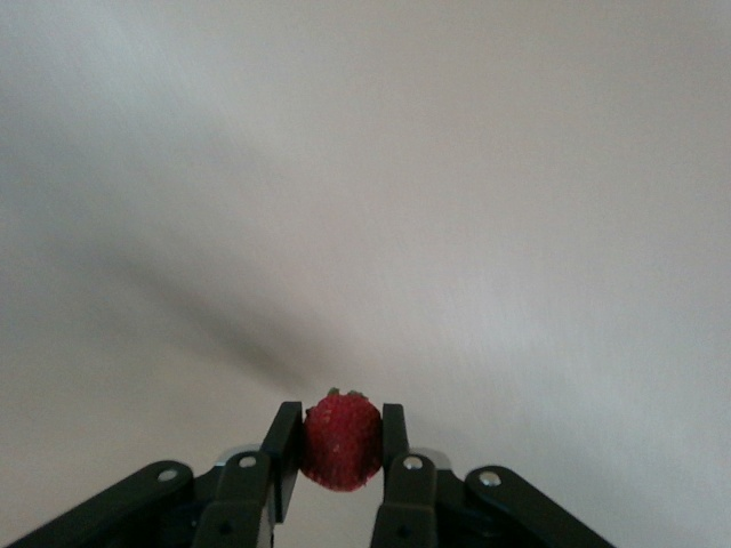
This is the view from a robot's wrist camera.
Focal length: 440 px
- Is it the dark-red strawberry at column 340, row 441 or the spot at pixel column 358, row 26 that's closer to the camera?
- the dark-red strawberry at column 340, row 441
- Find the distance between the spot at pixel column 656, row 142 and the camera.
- 22.1 cm
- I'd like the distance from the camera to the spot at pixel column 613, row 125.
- 21.8 cm
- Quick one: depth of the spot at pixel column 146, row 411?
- 20.7 cm
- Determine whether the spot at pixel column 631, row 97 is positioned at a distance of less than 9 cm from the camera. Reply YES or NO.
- NO
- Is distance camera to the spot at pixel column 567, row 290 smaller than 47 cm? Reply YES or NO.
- YES
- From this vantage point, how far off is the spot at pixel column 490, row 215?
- 21.6 cm
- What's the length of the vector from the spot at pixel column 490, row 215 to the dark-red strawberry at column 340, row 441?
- 13.2 cm
